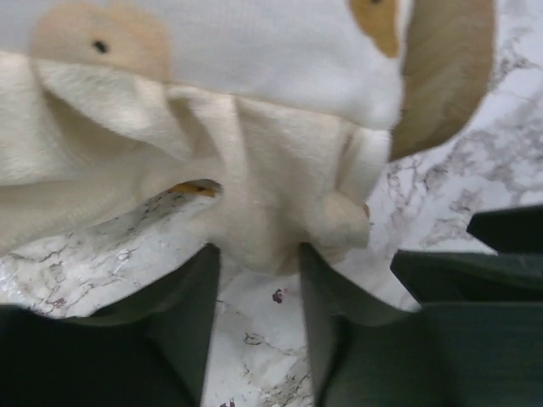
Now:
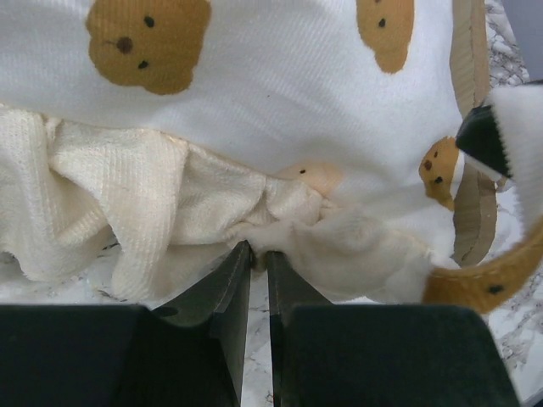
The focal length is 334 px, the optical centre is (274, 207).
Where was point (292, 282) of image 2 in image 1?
on the gripper
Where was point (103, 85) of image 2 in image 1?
out of view
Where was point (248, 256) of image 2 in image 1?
moved
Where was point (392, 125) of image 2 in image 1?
out of view
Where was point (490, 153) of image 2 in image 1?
moved
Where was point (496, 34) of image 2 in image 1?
out of view
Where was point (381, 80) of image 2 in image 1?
out of view
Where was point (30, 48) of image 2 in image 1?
out of view
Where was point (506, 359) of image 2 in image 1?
on the gripper
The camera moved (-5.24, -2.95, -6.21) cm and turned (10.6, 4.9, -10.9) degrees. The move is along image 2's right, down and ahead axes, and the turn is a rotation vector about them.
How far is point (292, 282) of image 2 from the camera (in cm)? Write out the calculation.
Match in image 1: it moves with the camera, so can't triangulate
Depth ≈ 9.6 cm
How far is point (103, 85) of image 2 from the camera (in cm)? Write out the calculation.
Match in image 1: out of view, so can't triangulate
Depth ≈ 10.5 cm
